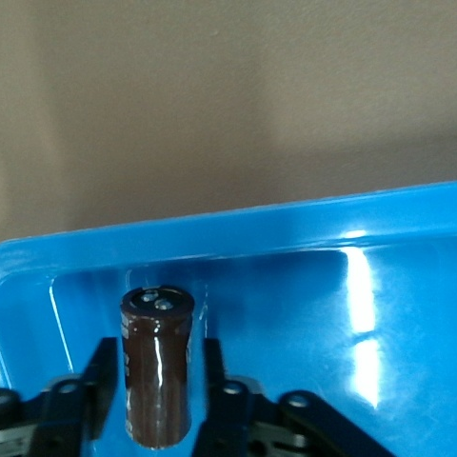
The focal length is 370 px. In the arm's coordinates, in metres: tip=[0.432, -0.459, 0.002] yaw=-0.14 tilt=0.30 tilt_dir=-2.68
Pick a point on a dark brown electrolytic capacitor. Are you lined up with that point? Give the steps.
Dark brown electrolytic capacitor: at (155, 371)
Spot straight below the gripper: (158, 372)
Error right in the picture ≈ 0.007 m
Error up in the picture ≈ 0.016 m
Picture right, in the arm's axes = (cos(yaw), sin(yaw)) = (cos(-0.14), sin(-0.14)) = (0.990, -0.140)
Picture up, in the arm's axes = (-sin(yaw), cos(yaw)) = (0.140, 0.990)
Move = error right * picture right + error up * picture up = 0.007 * (0.990, -0.140) + 0.016 * (0.140, 0.990) = (0.009, 0.015) m
Goal = tip + move = (0.432, -0.459) + (0.009, 0.015) = (0.441, -0.444) m
Distance to move = sqrt(0.009^2 + 0.015^2) = 0.017 m
Lined up (within 0.02 m)? 0.017 < 0.02, so yes
